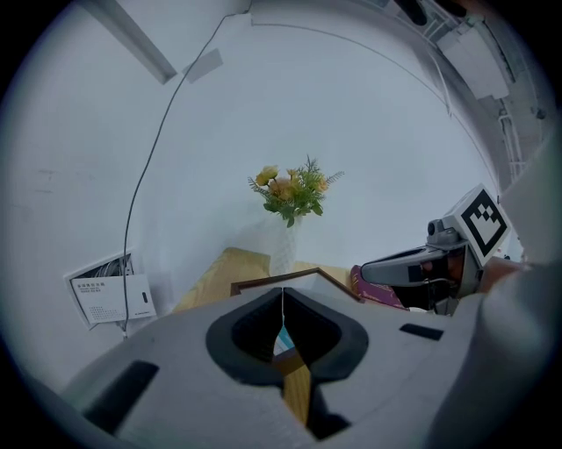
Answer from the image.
(1) Could you tell me how far apart the point at column 308, row 104 and the point at column 394, row 270 really are?
Solution: Roughly 61.2 centimetres in a straight line.
(2) Could you tell me how far apart the point at column 394, row 188 and the point at column 198, row 224 really are?
Solution: Roughly 85.0 centimetres in a straight line.
(3) Could you tell me how far apart the point at column 373, row 162 and the point at column 298, row 113 really are?
Solution: Roughly 36.5 centimetres in a straight line.
(4) Is the point at column 308, row 104 at less than 25 centimetres from the camera?
Solution: No
(5) Distance of the point at column 373, row 162 from the lens?
Solution: Roughly 45.6 centimetres from the viewpoint.
(6) Tell me the distance between the camera and the point at column 394, row 270.
Solution: The point at column 394, row 270 sits about 11.5 centimetres away.
(7) How far away from the viewer does the point at column 198, row 224 sit?
Solution: Somewhere near 47.8 centimetres.
